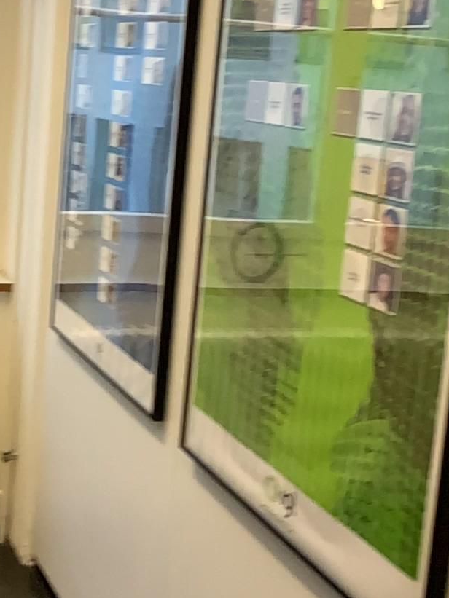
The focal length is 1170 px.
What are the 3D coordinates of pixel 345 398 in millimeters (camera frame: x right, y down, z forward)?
(191, 159, 1898)

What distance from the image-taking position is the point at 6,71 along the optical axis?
3799 millimetres

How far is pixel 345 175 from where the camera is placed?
6.24 feet

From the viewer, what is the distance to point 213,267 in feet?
8.01

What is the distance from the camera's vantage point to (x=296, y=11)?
6.82ft

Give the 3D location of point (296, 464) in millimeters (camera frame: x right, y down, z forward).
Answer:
(122, 285, 2055)

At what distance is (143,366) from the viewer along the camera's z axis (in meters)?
2.82

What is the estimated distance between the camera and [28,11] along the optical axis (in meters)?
3.68

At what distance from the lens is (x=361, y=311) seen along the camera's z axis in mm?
1858

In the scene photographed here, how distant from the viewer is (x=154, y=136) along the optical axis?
2748 millimetres

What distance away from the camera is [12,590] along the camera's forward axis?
11.8ft
